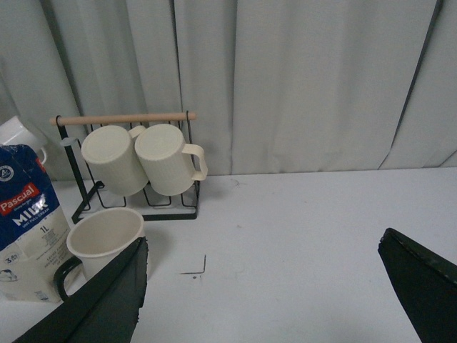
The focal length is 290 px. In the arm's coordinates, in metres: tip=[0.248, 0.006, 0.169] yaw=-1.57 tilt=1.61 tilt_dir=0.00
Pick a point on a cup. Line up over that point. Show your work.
Cup: pixel (103, 239)
Going straight down, the gripper lands: below the image
Error right in the image ≈ -0.195 m
Error up in the image ≈ 0.240 m
Image right, in the arm's axes = (cos(yaw), sin(yaw)) = (cos(-1.57), sin(-1.57)) = (0.001, -1.000)
Image up, in the arm's axes = (-sin(yaw), cos(yaw)) = (1.000, 0.001)
Move = error right * image right + error up * image up = -0.195 * (0.001, -1.000) + 0.240 * (1.000, 0.001) = (0.240, 0.195) m
Target = tip + move = (0.248, 0.006) + (0.240, 0.195) = (0.488, 0.201) m
Distance to move = sqrt(0.240^2 + 0.195^2) = 0.309 m
Lined up before the move (within 0.02 m)? 0.309 >= 0.02, so no
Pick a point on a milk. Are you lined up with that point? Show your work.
Milk: pixel (28, 229)
Going straight down, the gripper lands: below the image
Error right in the image ≈ -0.237 m
Error up in the image ≈ 0.174 m
Image right, in the arm's axes = (cos(yaw), sin(yaw)) = (cos(-1.57), sin(-1.57)) = (0.001, -1.000)
Image up, in the arm's axes = (-sin(yaw), cos(yaw)) = (1.000, 0.001)
Move = error right * image right + error up * image up = -0.237 * (0.001, -1.000) + 0.174 * (1.000, 0.001) = (0.174, 0.237) m
Target = tip + move = (0.248, 0.006) + (0.174, 0.237) = (0.422, 0.243) m
Distance to move = sqrt(0.174^2 + 0.237^2) = 0.294 m
Lined up (within 0.02 m)? 0.294 >= 0.02, so no
